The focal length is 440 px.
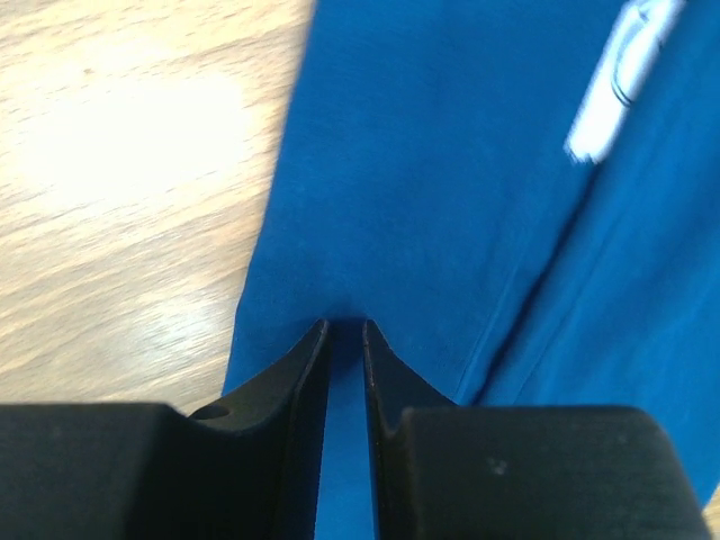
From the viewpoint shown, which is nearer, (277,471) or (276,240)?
(277,471)

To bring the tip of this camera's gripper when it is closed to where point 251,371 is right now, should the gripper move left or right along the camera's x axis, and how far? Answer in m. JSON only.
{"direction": "left", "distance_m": 0.032}

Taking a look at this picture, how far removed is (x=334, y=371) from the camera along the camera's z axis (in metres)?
0.158

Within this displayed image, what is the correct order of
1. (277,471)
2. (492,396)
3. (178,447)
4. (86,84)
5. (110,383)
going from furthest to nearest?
(492,396), (110,383), (86,84), (277,471), (178,447)

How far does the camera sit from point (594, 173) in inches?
5.91

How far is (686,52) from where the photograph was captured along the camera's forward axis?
0.138m

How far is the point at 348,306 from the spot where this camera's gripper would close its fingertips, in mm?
8

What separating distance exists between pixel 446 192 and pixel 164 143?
0.287 feet

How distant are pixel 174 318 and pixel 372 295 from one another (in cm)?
6.6

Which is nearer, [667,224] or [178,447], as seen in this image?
[178,447]

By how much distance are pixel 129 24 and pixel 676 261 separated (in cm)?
19.7

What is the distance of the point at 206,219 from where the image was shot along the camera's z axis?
13.6cm

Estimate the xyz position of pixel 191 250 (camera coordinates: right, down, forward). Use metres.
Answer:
(-0.054, -0.008, 0.138)

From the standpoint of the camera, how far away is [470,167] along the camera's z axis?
14.3 centimetres

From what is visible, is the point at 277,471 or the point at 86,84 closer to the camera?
the point at 277,471

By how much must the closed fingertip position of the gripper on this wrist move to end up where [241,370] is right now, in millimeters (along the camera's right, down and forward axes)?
(-36, 14, 2)

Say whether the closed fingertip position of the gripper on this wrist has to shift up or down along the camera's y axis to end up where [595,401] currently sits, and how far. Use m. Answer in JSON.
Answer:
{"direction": "down", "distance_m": 0.034}

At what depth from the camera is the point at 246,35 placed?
4.79 inches

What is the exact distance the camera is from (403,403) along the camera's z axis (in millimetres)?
80

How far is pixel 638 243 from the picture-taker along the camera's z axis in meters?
0.162

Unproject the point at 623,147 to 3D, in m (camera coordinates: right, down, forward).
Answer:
(0.088, -0.043, 0.146)

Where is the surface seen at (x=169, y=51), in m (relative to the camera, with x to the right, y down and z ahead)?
(-0.053, -0.062, 0.120)

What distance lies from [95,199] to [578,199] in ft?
0.514

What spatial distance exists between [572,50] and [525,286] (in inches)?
3.08

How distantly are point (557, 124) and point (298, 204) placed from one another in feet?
0.288

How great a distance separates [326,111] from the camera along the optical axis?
0.130 meters

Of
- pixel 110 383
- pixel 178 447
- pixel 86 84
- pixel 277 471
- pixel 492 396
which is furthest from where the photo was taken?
pixel 492 396
